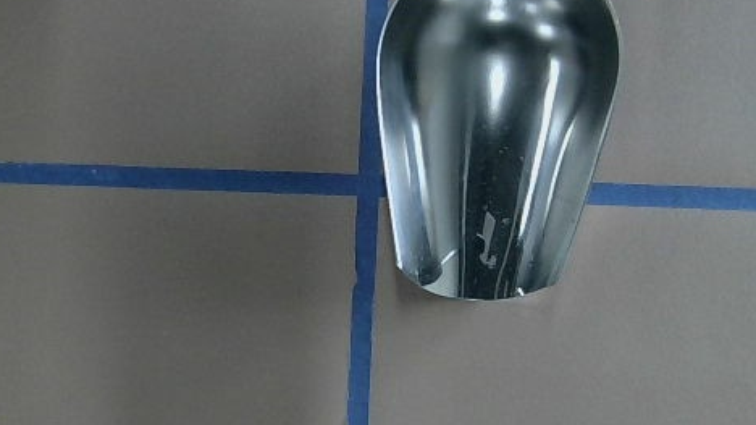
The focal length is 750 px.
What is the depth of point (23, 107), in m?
0.349
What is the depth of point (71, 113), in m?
0.348
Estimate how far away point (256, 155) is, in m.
0.344
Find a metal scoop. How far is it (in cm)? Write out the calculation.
Location: (495, 139)
Edge pixels: (377, 73), (617, 73)
Span in the image = 617 - 377 = 240 px
True span ≈ 9.6 cm
Depth = focal length × true span / span in the image = 750 × 9.6 / 240 = 30.0 cm
